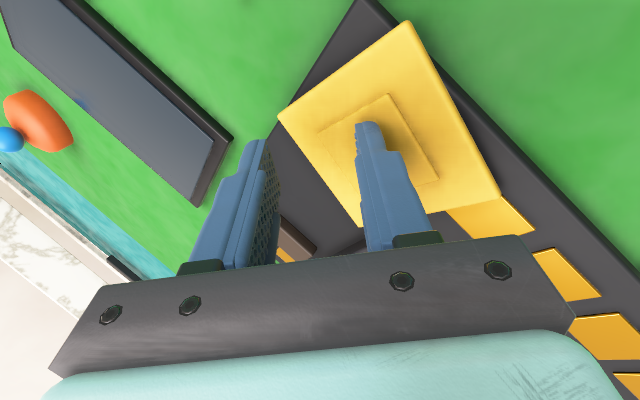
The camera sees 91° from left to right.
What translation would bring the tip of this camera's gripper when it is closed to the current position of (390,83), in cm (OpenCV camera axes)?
(3.1, -2.7, -2.4)

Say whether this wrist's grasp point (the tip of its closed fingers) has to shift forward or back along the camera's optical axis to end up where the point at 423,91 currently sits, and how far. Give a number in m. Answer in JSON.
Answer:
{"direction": "back", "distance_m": 0.028}

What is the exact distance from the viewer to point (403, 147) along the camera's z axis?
0.464 ft

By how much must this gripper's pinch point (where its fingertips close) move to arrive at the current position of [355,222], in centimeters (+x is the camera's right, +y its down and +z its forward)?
(2.4, 3.5, 4.2)

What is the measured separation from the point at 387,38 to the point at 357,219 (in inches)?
4.06

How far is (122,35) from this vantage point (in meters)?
0.21

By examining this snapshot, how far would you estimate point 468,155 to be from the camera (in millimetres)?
131

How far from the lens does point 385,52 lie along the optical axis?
122 mm

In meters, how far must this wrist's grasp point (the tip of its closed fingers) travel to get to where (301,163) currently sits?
0.04

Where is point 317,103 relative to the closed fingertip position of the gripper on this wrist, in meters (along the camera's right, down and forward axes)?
(0.001, -0.026, 0.001)

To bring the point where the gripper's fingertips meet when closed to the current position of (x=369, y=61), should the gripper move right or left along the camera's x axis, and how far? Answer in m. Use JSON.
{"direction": "right", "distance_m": 0.022}

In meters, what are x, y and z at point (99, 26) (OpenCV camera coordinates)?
(-0.145, -0.114, 0.208)

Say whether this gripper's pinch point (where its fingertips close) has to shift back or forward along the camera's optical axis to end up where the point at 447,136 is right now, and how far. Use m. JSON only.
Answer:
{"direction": "back", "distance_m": 0.021}

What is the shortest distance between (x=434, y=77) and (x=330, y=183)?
0.08 meters

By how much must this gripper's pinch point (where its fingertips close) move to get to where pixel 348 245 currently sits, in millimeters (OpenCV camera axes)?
(23, 53, 73)

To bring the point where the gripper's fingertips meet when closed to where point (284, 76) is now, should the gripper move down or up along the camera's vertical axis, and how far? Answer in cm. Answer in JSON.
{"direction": "up", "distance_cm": 4.6}

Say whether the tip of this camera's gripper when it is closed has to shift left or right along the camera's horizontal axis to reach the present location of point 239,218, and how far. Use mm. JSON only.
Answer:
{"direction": "left", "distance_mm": 24}

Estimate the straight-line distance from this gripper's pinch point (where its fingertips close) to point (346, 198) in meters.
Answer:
0.04

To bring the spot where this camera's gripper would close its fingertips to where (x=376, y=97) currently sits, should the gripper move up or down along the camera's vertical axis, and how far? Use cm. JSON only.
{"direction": "up", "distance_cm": 2.3}

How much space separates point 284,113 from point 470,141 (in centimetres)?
9.2
